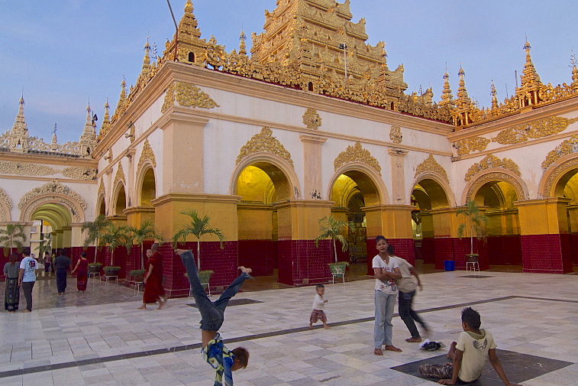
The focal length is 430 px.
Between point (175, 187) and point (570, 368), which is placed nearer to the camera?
point (570, 368)

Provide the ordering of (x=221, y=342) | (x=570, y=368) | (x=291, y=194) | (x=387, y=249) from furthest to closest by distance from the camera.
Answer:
1. (x=291, y=194)
2. (x=387, y=249)
3. (x=570, y=368)
4. (x=221, y=342)

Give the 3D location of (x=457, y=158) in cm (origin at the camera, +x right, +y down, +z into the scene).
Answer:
(672, -137, 1726)

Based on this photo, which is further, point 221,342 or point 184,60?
point 184,60

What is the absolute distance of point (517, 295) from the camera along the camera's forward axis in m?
9.43

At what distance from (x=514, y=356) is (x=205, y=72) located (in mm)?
9539

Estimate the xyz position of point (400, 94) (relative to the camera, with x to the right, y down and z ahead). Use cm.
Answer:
(424, -375, 1644)

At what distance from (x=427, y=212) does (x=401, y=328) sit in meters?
15.4

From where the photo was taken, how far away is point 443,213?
17.1 metres

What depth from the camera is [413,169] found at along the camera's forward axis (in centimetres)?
1602

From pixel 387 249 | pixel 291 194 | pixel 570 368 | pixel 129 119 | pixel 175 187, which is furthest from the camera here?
pixel 129 119

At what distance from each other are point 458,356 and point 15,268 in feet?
28.7

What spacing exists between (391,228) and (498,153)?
5125 mm

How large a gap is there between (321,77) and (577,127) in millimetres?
8277

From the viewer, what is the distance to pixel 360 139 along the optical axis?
14575 millimetres

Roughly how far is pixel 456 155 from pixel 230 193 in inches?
404

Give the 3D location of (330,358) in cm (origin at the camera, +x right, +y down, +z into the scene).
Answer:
(47, 185, 485)

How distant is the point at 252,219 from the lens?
51.7 ft

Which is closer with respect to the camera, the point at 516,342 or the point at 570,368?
the point at 570,368

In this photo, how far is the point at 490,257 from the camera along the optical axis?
759 inches

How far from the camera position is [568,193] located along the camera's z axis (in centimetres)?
1787

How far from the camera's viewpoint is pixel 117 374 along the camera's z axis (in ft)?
14.5

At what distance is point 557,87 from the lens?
565 inches
